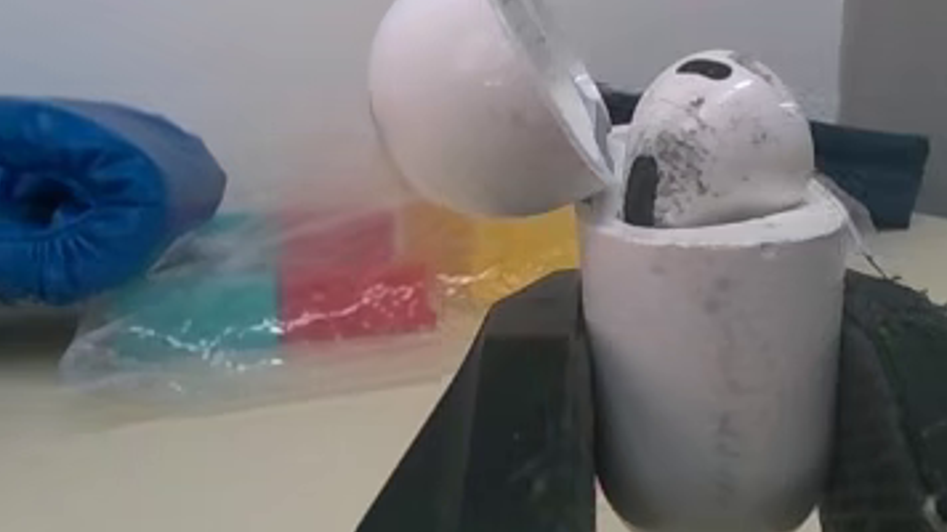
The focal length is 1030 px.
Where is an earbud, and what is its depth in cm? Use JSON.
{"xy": [722, 139], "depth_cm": 7.5}
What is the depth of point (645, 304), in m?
0.07
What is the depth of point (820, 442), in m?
0.08
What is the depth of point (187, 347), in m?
0.42
